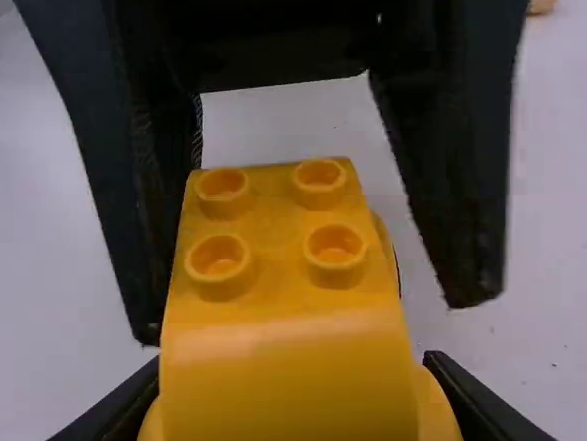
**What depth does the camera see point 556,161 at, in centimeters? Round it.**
18 cm

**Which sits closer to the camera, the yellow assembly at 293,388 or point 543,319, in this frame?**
The yellow assembly at 293,388

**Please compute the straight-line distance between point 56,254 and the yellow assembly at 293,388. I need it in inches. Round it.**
5 in

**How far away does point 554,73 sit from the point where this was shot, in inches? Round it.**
10 in

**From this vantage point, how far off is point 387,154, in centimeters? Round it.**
19 cm

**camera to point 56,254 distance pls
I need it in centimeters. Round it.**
14 cm

